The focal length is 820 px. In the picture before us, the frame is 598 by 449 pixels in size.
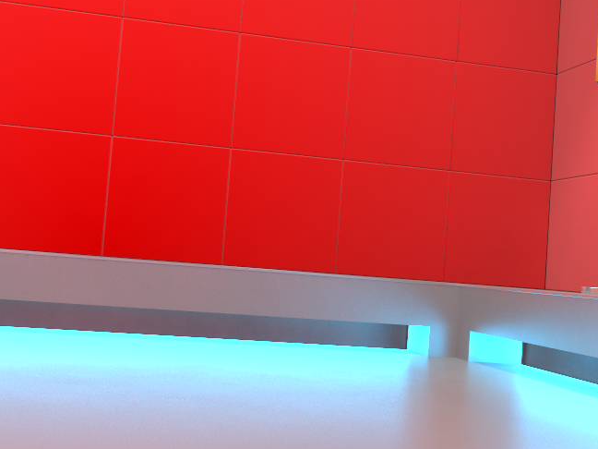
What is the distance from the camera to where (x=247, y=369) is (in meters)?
2.07

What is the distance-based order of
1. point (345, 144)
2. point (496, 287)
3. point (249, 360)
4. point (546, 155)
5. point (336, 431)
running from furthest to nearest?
point (546, 155), point (345, 144), point (496, 287), point (249, 360), point (336, 431)

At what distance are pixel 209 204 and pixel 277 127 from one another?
17.7 inches

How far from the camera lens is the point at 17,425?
1.20 m

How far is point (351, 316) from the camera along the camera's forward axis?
2.74 meters

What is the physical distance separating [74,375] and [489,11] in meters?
2.78

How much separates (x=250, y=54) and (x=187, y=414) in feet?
7.74

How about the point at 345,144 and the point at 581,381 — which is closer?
the point at 581,381

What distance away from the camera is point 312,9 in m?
3.58

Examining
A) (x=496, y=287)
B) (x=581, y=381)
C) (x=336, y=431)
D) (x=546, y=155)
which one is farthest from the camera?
(x=546, y=155)

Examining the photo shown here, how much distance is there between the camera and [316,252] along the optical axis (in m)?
3.55

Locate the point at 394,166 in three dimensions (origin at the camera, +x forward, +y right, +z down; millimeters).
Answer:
(3649, 422, -256)

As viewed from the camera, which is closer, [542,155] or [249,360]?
[249,360]

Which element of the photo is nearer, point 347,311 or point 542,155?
point 347,311

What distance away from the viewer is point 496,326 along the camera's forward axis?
2564 millimetres

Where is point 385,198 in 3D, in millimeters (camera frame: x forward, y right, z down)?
(3632, 380, -116)

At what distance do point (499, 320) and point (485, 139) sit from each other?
1.41 m

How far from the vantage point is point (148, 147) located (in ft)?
11.1

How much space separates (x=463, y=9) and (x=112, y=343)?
2.30 metres

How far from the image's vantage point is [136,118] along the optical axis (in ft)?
11.1

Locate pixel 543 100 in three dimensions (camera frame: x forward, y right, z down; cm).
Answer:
(384, 113, -58)

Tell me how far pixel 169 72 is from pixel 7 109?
2.21 ft

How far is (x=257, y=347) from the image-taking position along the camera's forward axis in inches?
103
